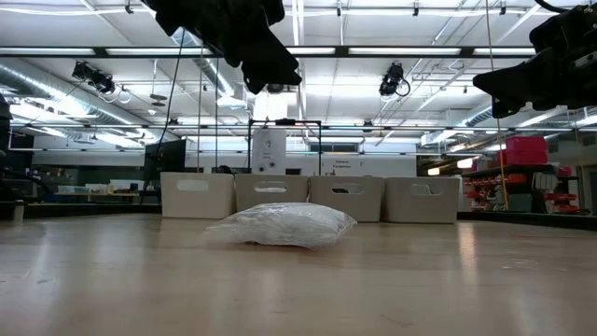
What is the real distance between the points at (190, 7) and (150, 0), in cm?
7.8
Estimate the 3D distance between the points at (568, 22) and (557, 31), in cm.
1.3
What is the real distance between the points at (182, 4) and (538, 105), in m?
0.489
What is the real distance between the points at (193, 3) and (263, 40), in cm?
11.6
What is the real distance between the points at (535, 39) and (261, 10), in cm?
36.3
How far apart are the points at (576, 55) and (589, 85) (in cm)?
5.1
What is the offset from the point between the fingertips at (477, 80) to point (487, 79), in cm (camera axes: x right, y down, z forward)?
0.8, 0.1, -0.9
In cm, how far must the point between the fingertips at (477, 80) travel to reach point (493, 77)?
1.8
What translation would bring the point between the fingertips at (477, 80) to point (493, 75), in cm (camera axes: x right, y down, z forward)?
1.5, -0.4, -1.0
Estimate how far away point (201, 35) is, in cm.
40.3
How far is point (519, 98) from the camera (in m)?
0.392
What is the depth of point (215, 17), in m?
0.313
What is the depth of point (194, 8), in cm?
39.2
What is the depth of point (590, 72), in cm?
32.7
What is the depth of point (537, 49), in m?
0.407
